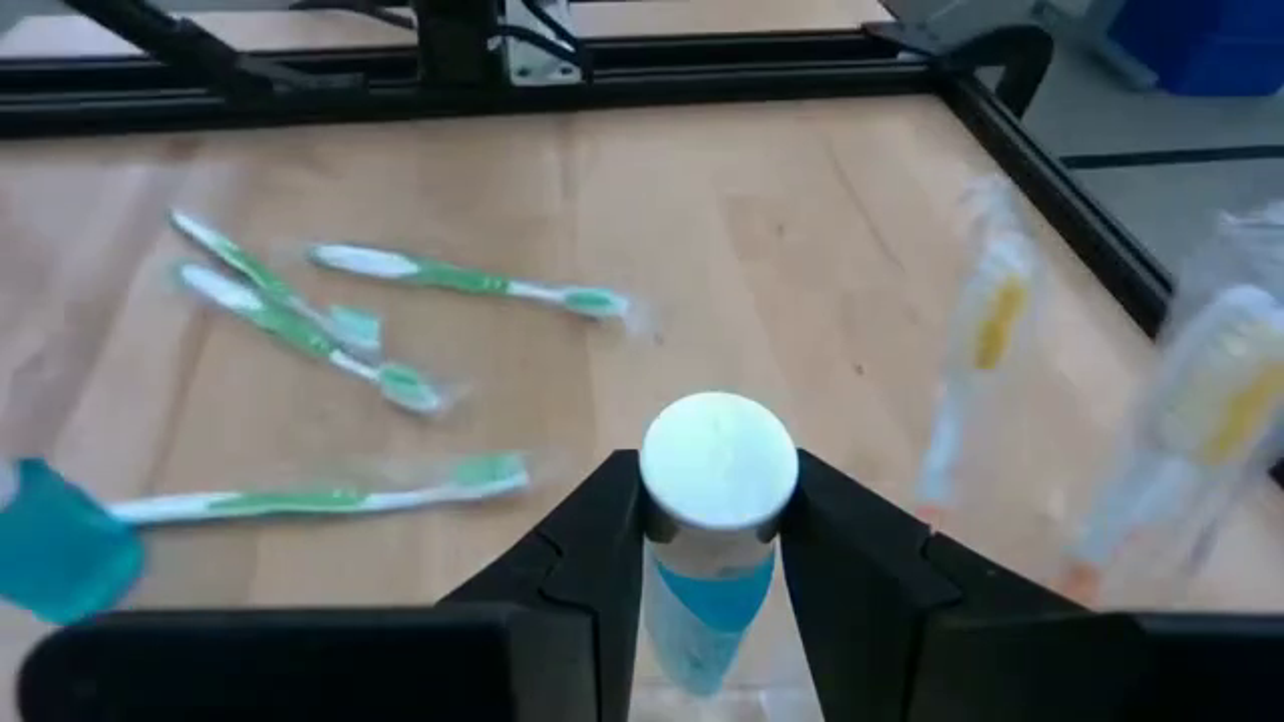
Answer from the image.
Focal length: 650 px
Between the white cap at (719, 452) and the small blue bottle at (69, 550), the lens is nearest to the white cap.
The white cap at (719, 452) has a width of 2 centimeters.
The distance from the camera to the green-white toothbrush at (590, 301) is 33 centimeters.
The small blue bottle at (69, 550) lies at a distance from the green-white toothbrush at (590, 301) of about 22 centimeters.
